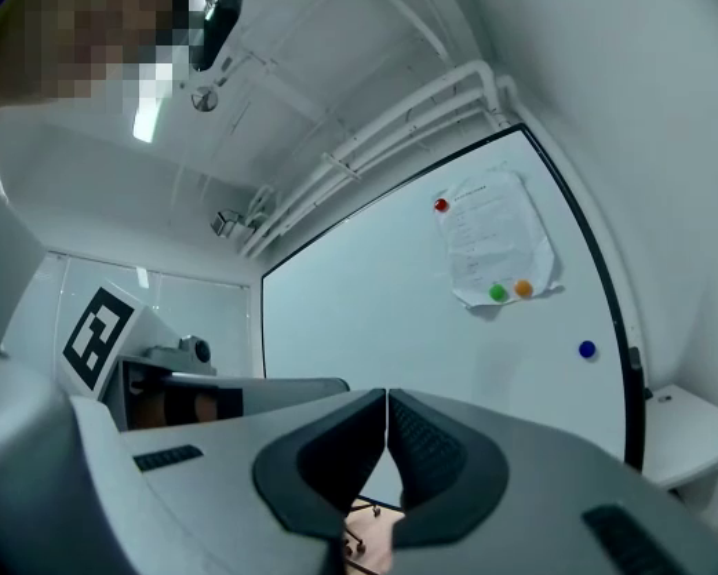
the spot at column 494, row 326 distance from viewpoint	0.34 meters.
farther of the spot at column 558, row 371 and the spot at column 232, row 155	The spot at column 232, row 155.
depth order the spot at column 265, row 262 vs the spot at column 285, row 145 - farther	The spot at column 265, row 262.
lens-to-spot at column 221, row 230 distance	2.59 meters.
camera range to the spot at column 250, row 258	2.89 meters.
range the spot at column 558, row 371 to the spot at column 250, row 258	3.32 meters.
